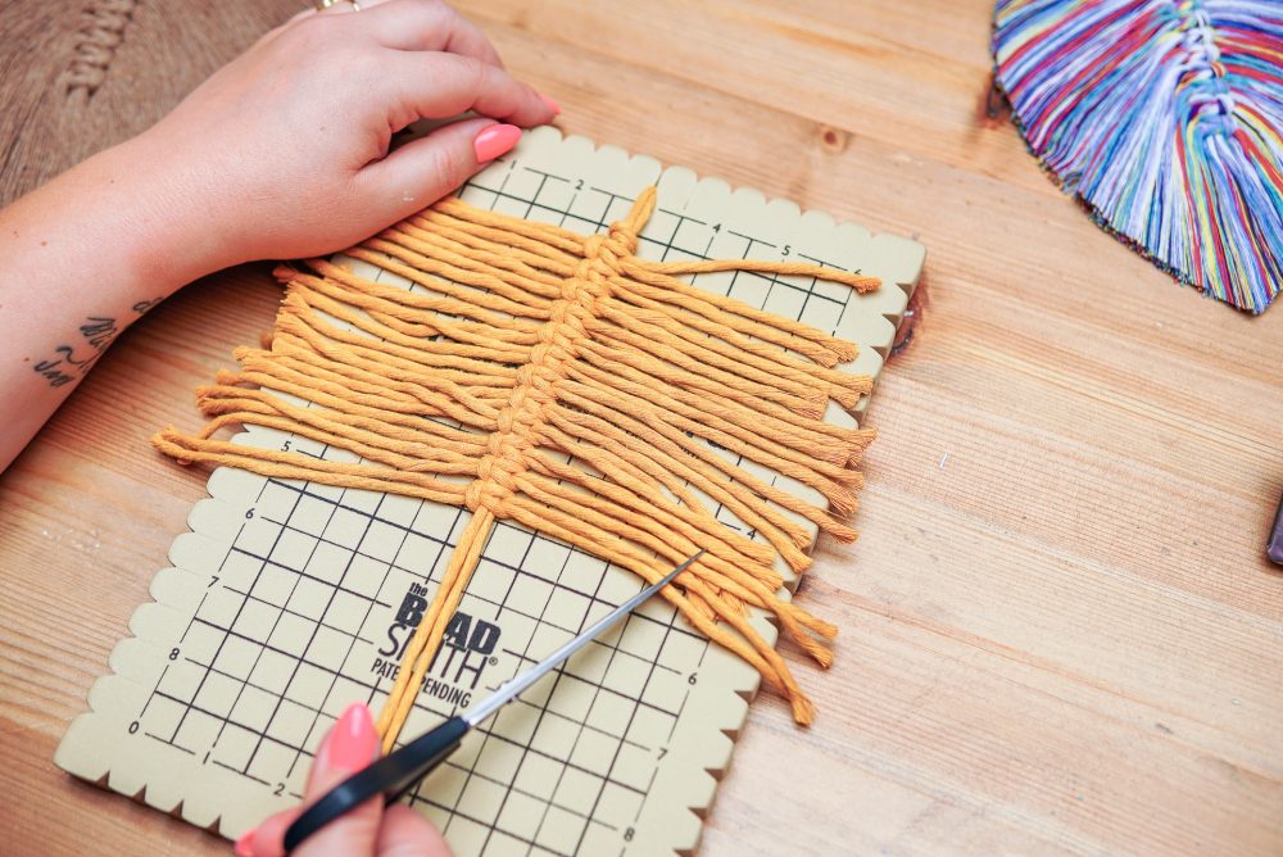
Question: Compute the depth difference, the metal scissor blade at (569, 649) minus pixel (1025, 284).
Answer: -7.1 cm.

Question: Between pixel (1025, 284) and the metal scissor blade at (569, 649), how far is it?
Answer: 21.1 cm.

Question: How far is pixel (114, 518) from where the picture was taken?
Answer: 43.2 cm.

